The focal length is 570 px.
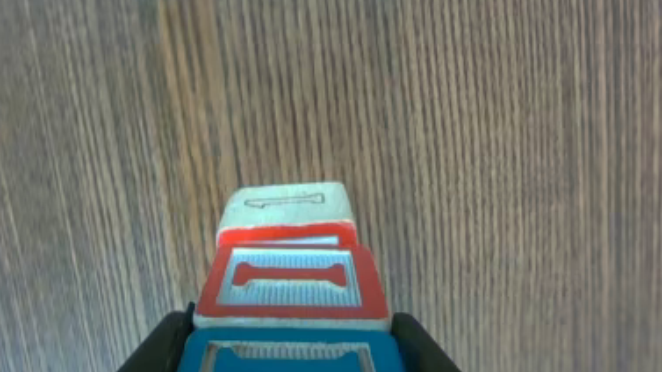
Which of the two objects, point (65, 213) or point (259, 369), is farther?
point (65, 213)

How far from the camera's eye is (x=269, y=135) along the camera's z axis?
145 mm

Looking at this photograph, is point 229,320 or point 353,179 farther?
point 353,179

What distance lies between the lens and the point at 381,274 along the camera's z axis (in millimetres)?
158

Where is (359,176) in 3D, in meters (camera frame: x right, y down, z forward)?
(0.007, -0.003, 0.150)

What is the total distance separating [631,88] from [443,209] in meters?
0.056

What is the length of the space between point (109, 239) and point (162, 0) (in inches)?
2.53

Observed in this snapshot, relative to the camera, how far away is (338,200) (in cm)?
13.6

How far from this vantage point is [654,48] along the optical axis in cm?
14.5

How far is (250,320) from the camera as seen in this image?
0.271ft

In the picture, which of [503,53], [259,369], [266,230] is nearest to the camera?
[259,369]

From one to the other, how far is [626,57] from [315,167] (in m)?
0.083

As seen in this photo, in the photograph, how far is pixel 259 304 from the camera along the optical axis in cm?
8.6

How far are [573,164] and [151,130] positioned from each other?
10.9 cm

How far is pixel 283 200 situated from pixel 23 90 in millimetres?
71

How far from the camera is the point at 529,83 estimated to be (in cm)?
14.5

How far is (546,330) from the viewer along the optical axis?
166mm

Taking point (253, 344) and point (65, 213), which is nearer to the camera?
point (253, 344)

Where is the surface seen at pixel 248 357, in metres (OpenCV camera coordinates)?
(-0.011, 0.023, 0.078)

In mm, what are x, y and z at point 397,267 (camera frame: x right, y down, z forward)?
(18, 22, 158)

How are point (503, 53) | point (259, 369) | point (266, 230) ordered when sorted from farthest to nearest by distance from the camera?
point (503, 53) > point (266, 230) > point (259, 369)

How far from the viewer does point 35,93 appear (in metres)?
0.138
